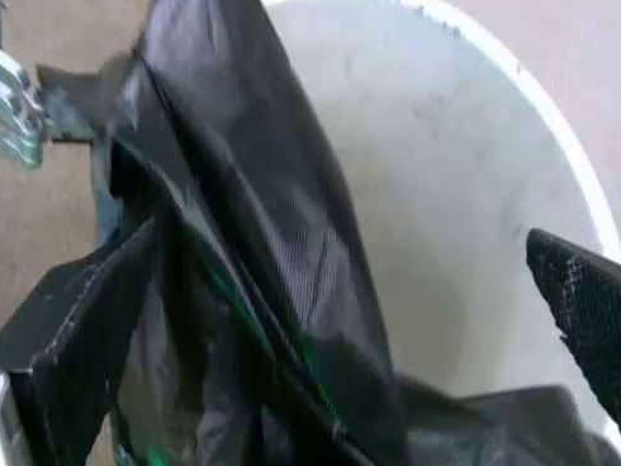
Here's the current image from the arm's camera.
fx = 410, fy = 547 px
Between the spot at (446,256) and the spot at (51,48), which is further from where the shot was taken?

the spot at (51,48)

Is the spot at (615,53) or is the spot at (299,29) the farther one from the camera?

the spot at (615,53)

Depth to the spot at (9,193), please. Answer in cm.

42.5 centimeters

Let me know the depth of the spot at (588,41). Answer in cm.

44.6 centimeters

